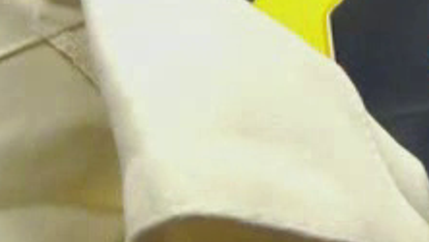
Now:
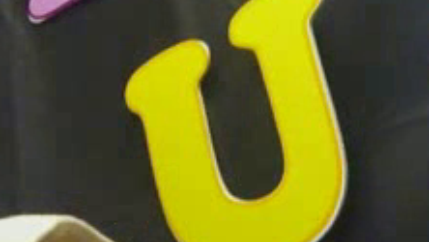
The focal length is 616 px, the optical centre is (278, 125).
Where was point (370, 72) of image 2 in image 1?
[370, 67]
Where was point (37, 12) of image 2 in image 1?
out of view
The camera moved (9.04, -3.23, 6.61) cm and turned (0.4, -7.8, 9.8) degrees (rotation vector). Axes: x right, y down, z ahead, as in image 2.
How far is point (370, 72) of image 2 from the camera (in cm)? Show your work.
In image 1: (370, 67)
Lens distortion: too large to triangulate
Depth ≈ 59.3 cm
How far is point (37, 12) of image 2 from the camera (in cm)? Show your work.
In image 1: out of view, so can't triangulate
Depth ≈ 87.1 cm
